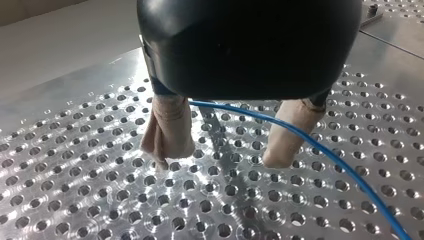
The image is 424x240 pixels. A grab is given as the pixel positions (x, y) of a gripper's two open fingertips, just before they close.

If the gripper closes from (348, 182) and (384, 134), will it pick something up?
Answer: No

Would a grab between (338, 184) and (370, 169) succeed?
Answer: No

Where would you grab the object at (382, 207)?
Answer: [[343, 203], [355, 150]]

